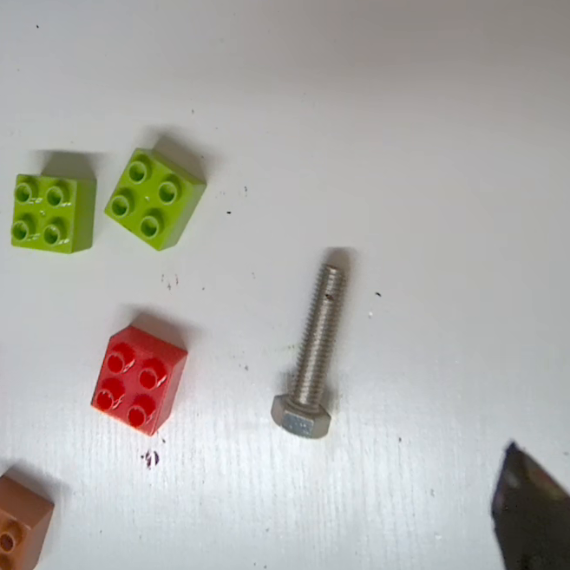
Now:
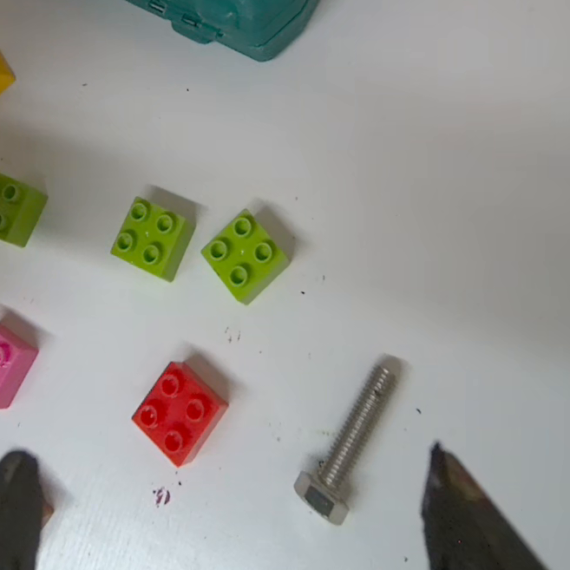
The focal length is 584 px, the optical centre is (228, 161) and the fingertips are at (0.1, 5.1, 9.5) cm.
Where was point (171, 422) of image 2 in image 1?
[131, 396]
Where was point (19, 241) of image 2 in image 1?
out of view
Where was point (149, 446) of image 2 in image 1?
[118, 425]
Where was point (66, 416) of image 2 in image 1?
[33, 416]
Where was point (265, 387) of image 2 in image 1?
[219, 322]
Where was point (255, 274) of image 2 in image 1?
[167, 218]
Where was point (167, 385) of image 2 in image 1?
[113, 363]
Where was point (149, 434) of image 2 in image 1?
[113, 414]
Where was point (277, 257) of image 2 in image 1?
[185, 191]
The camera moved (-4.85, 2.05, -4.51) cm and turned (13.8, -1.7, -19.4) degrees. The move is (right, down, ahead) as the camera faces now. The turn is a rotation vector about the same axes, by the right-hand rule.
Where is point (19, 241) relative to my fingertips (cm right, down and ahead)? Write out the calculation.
Same point in image 1: out of view, so can't triangulate
Depth by eye ~ 33.4 cm
Right of the camera ~ -12.0 cm
Down from the camera ~ 4.3 cm
Offset = (right, down, depth) - fingertips = (-12.0, 4.3, 33.4) - (0.1, 5.1, 9.5) = (-12.1, -0.8, 23.9) cm
If I closed now, would that point be between the fingertips? no
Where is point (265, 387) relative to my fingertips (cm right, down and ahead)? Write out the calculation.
Same point in image 1: (219, 322)
Lens distortion: small
Without the rotation = (219, 322) rotated by (-13.8, 1.7, 19.4) degrees = (152, 473)
Shift in x = 152 - 265 = -113 px
Pixels from centre = 152 - 228 = -76 px
Depth = (focal length * move right - pixels from centre * move ahead) / shift = (584 * (-4.85) - (-76) * (-4.51)) / (-113) = (-2832.4 - 342.76) / (-113) = -3175.16 / (-113) = 28.1 cm
Right of the camera ~ 1.8 cm
Down from the camera ~ 10.1 cm
Offset = (right, down, depth) - fingertips = (1.8, 10.1, 28.1) - (0.1, 5.1, 9.5) = (1.7, 5.0, 18.6) cm
If I closed now, would that point be between the fingertips? no
